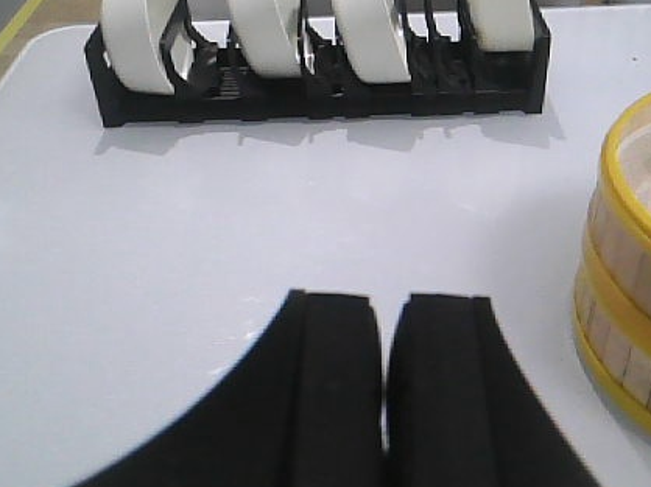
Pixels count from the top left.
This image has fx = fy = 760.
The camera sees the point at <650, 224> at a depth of 36cm.
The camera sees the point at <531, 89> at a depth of 67cm.
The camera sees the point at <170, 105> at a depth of 69cm.
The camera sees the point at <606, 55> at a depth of 76cm.
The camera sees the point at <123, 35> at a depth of 65cm.
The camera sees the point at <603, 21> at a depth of 82cm.
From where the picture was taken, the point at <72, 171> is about 66cm away.
